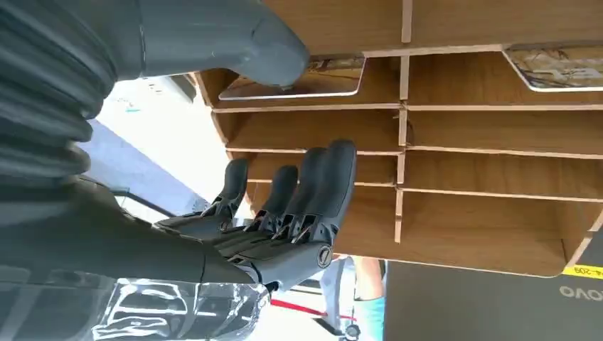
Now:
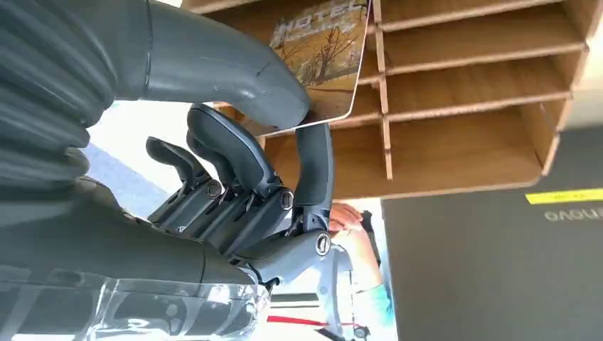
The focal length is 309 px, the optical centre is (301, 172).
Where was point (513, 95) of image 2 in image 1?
[545, 191]
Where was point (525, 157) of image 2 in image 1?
[550, 247]
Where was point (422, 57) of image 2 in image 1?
[449, 139]
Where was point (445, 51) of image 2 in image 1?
[475, 136]
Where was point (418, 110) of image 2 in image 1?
[436, 189]
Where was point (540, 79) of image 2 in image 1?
[579, 177]
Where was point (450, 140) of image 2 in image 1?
[470, 210]
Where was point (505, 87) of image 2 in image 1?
[537, 179]
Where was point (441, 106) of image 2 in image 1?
[462, 190]
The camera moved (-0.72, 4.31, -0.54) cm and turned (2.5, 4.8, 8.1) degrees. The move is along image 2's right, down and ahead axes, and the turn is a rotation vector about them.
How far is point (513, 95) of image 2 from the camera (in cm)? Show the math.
Match in image 1: (545, 191)
Lens distortion: small
With the camera's turn undone = (545, 191) rotated by (-2.5, -4.8, -8.1) degrees = (507, 172)
Disparity in y = 172 - 95 = 77 px
Pixels from centre = 172 - 172 = 0 px
Depth = (focal length · move down - pixels from centre · move ahead) / disparity = (309 · 4.31 - 0 · (-0.54)) / 77 = (1331.79 - 0) / 77 = 1331.79 / 77 = 17.3 cm
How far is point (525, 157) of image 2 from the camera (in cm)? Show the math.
Match in image 1: (550, 247)
Lens distortion: small
With the camera's turn undone = (550, 247) rotated by (-2.5, -4.8, -8.1) degrees = (520, 224)
Disparity in y = 224 - 157 = 67 px
Pixels from centre = 224 - 172 = 52 px
Depth = (focal length · move down - pixels from centre · move ahead) / disparity = (309 · 4.31 - 52 · (-0.54)) / 67 = (1331.79 - (-28.08)) / 67 = 1359.87 / 67 = 20.3 cm
